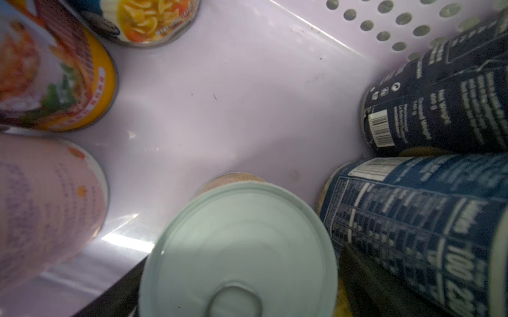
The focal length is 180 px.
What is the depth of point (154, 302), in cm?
6.4
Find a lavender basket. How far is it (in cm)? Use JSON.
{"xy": [384, 24], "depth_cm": 12.1}
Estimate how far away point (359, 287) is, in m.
0.081
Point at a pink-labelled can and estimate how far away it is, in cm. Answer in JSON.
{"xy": [46, 205], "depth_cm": 7.8}
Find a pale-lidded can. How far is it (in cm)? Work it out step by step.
Position in the image: (239, 241)
Opposite edges: (156, 244), (332, 244)
Size in pixels = 332 − 156 = 176 px
Physical size ≈ 7.0 cm
Distance = focal length × physical size / size in pixels = 180 × 7.0 / 176 = 7.2 cm
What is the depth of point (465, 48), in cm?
8.1
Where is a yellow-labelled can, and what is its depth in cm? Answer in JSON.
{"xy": [55, 68], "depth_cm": 8.1}
